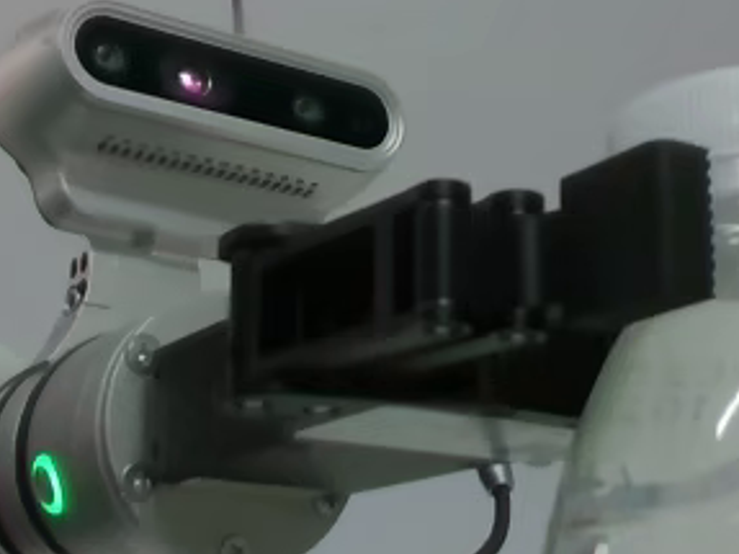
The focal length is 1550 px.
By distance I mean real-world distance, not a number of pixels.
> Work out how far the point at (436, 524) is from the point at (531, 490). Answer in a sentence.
The actual distance between the point at (436, 524) and the point at (531, 490) is close to 5.1 centimeters.
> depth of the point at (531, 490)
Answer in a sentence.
From where the picture was taken, the point at (531, 490) is about 77.7 centimeters away.
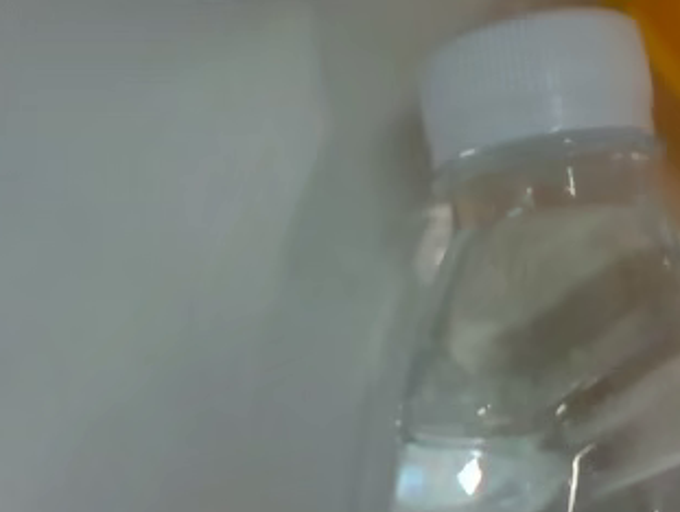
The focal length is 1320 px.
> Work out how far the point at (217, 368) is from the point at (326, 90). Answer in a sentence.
The actual distance between the point at (217, 368) and the point at (326, 90) is close to 4.9 centimeters.
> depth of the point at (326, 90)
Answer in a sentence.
From where the picture was taken, the point at (326, 90) is about 21.6 centimeters away.
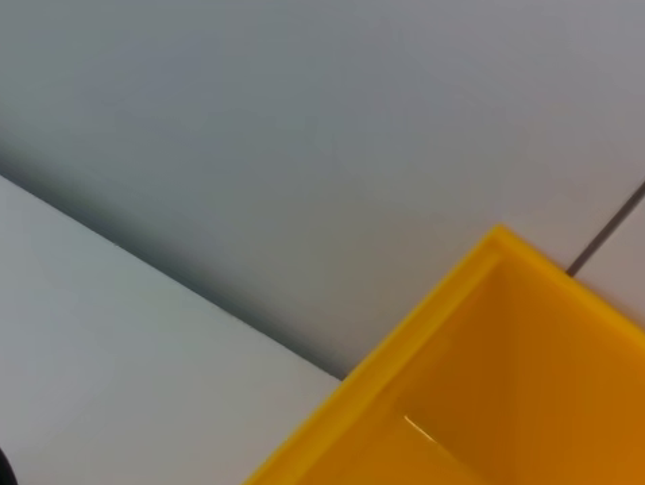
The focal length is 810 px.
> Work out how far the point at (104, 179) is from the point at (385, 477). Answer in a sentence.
The actual distance between the point at (104, 179) and the point at (385, 477) is close to 19.7 centimeters.
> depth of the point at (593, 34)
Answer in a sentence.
From where the picture was taken, the point at (593, 34) is about 26.7 centimeters away.
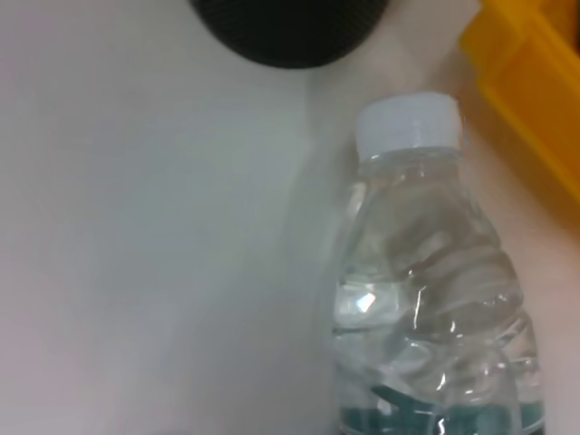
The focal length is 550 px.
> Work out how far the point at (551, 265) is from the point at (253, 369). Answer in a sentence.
The actual distance between the point at (551, 265) and the point at (253, 369) is close to 11.6 centimeters.
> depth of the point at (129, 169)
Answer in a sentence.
From where the picture was taken, the point at (129, 169) is about 19.4 centimeters away.
